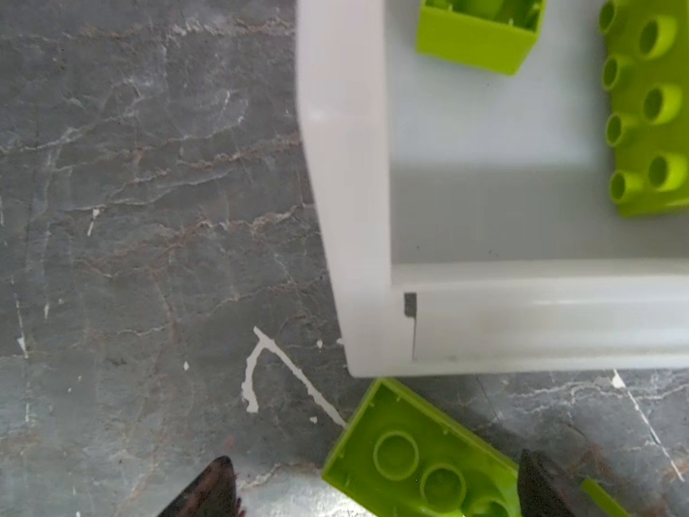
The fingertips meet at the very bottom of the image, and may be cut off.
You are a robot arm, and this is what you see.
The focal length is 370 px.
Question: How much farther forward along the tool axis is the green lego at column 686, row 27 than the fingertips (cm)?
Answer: 4.2 centimetres

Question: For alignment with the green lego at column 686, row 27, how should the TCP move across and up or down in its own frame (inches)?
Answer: Right by 2.9 inches / up by 3.8 inches

